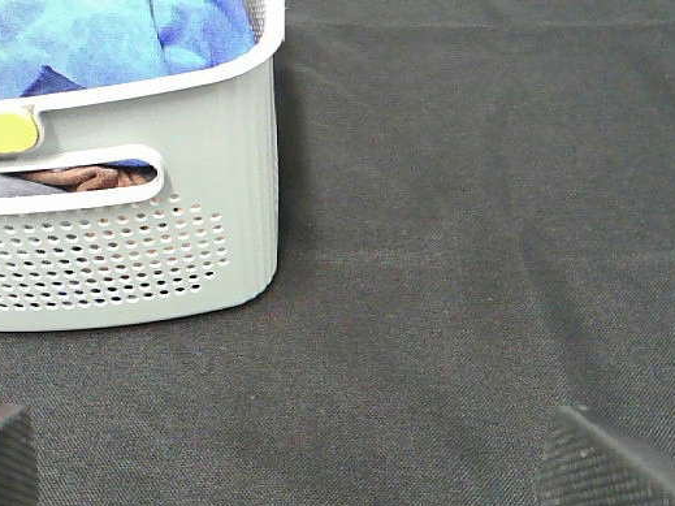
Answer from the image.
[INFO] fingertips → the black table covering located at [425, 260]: 37.2cm
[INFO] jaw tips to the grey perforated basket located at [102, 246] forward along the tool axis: 25.9cm
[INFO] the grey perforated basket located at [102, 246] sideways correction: 10.7cm to the left
